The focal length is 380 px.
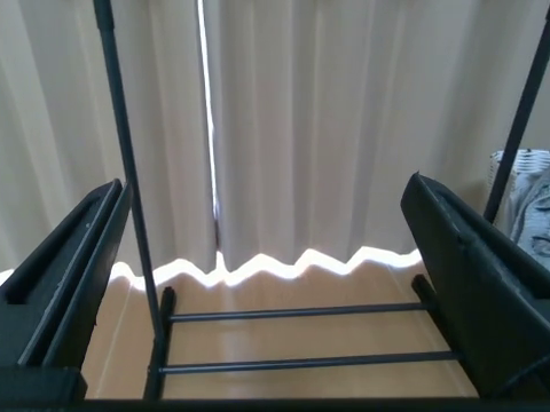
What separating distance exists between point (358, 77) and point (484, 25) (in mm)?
295

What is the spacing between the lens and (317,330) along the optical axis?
98.8 cm

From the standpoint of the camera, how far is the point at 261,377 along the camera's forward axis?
86.8 cm

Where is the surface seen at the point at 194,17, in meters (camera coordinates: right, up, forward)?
(-0.178, 0.414, 0.798)

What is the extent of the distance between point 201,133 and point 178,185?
18.2 cm

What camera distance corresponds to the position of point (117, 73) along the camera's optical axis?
0.58m

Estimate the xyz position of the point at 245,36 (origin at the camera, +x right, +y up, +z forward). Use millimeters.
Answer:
(-69, 393, 852)

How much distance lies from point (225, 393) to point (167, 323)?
246 mm

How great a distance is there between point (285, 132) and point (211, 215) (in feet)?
1.05

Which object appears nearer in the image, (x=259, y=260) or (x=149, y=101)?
(x=149, y=101)

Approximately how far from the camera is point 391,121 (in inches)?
39.06

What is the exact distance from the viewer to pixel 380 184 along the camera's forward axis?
3.547 ft

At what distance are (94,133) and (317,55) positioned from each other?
0.59 meters

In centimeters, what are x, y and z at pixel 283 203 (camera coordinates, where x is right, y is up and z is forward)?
(2.0, 1.0, 106.1)

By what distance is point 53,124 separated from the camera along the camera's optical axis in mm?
876

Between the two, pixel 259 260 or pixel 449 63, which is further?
pixel 259 260

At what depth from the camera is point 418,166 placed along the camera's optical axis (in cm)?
106.0

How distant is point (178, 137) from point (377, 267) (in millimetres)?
722

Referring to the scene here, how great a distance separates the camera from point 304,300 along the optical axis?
107.9cm

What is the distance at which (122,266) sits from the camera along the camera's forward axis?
113.8cm

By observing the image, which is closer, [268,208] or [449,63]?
[449,63]
